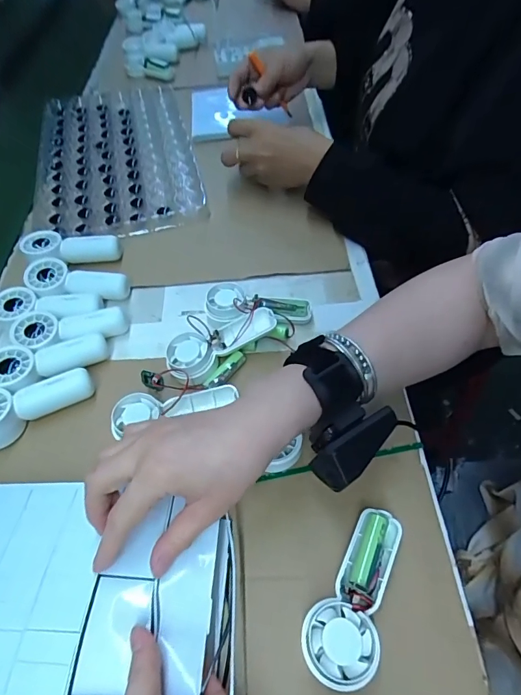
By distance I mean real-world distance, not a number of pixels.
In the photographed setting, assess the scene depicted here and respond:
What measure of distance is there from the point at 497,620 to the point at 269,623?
0.202 meters

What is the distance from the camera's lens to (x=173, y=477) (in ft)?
0.770

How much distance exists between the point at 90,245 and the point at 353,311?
1.030 ft

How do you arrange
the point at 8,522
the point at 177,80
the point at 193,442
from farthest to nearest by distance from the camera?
1. the point at 177,80
2. the point at 8,522
3. the point at 193,442

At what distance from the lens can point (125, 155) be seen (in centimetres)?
63.6

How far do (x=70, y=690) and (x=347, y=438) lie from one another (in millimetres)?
216

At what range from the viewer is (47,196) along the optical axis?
576 mm

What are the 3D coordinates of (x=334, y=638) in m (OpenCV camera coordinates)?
(0.045, 0.178, 0.251)

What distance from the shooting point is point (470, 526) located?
0.437m

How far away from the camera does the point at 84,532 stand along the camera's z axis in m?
0.277

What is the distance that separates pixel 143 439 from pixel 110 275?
263mm

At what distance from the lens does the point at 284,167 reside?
50.7 cm

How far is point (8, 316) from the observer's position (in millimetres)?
424

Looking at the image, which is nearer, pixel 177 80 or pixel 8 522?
pixel 8 522

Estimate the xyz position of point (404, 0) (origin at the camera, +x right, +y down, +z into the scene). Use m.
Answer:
(0.167, -0.405, 0.503)

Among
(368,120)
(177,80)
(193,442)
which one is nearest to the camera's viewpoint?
(193,442)

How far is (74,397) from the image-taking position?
1.236 ft

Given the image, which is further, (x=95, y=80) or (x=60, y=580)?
(x=95, y=80)

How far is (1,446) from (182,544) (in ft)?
0.681

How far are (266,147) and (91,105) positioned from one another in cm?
42.3

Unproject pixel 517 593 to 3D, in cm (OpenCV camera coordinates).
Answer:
(21.6, 20.7, 35.1)

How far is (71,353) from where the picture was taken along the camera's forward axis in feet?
1.302

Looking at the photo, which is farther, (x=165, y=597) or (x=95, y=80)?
(x=95, y=80)
